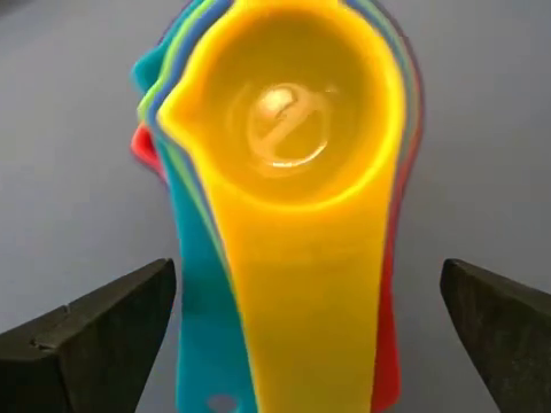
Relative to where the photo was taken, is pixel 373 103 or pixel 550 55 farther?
pixel 550 55

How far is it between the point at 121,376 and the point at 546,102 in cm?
20.7

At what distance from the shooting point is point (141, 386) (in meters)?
0.088

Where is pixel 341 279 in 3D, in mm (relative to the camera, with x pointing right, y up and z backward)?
(15, -17, -87)

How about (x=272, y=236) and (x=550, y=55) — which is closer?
(x=272, y=236)

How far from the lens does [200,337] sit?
0.104 meters

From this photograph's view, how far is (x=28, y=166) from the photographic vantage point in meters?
0.170

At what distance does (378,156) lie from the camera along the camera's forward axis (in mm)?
86

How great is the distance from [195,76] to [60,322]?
0.060 m

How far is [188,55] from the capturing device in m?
0.090

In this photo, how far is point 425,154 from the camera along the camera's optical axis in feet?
0.540

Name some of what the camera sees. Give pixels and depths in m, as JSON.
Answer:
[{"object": "yellow cup", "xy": [290, 109], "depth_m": 0.097}, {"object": "handles", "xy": [296, 310], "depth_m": 0.090}]

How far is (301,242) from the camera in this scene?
0.086m

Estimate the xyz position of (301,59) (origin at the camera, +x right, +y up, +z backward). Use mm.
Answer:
(6, 37, -93)

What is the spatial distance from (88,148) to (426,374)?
170mm

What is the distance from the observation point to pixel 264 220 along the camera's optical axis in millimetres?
86

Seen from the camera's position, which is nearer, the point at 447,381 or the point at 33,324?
the point at 33,324
